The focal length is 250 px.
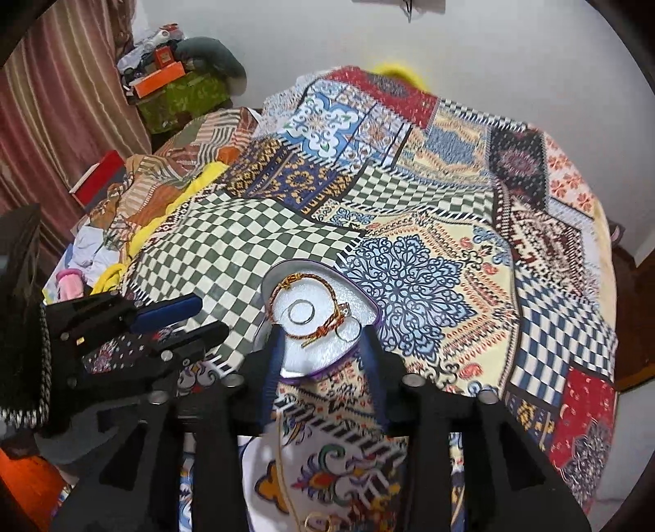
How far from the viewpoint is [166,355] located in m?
0.116

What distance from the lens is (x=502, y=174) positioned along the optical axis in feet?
1.226

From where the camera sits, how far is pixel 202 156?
0.742 m

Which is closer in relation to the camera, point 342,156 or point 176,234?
point 176,234

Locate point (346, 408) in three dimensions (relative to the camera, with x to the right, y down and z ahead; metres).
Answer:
(0.019, 0.097, 0.159)

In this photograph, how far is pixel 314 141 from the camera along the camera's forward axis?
384 millimetres

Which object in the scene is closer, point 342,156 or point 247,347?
point 247,347

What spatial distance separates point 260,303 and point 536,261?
1.061ft

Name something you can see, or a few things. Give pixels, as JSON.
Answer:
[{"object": "thin hoop", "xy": [348, 330]}, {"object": "thin gold chain", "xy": [280, 462]}]

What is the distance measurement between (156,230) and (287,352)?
310mm

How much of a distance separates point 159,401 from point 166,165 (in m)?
0.899

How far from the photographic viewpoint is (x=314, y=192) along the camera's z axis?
0.336 meters

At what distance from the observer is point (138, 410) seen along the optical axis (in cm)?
5.9

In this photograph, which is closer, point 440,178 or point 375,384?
point 375,384

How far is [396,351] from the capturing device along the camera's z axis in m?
0.185

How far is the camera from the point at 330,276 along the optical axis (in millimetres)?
204

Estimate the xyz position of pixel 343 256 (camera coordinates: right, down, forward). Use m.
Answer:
(0.024, -0.014, 0.239)

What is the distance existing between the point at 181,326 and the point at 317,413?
0.155 m
